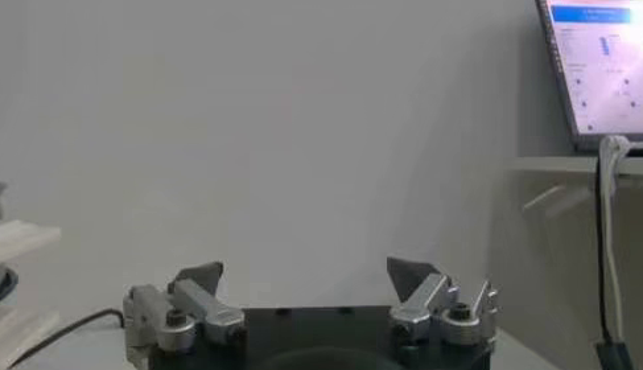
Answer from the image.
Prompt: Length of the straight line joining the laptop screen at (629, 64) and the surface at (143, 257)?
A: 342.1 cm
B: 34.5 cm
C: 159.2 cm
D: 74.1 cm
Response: D

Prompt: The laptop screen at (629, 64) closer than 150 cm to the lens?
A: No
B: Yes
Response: B

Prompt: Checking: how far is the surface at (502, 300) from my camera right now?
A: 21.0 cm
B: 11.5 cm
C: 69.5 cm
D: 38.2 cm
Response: C

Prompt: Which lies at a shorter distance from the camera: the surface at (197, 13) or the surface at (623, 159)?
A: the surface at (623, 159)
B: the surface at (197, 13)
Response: A

